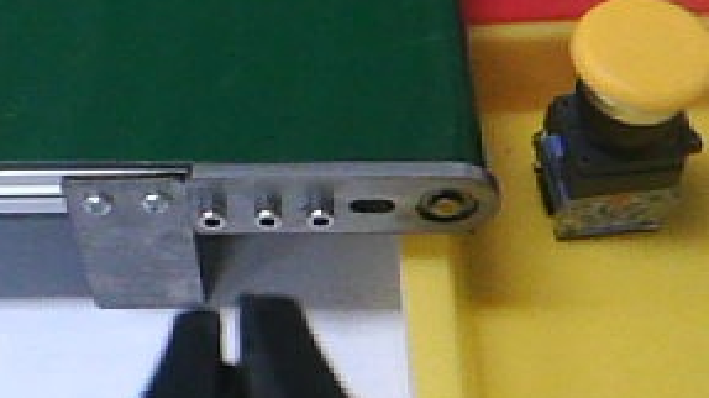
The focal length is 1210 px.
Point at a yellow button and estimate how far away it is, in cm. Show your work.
Location: (643, 53)
Endpoints: (595, 7), (690, 102)
Apparent size = √((690 - 595)² + (102 - 7)²) = 134 px
True size ≈ 3.6 cm
Depth = focal length × true size / apparent size = 1210 × 3.6 / 134 = 32.5 cm
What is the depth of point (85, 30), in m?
0.346
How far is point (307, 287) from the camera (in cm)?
37.2
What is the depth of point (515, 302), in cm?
36.2
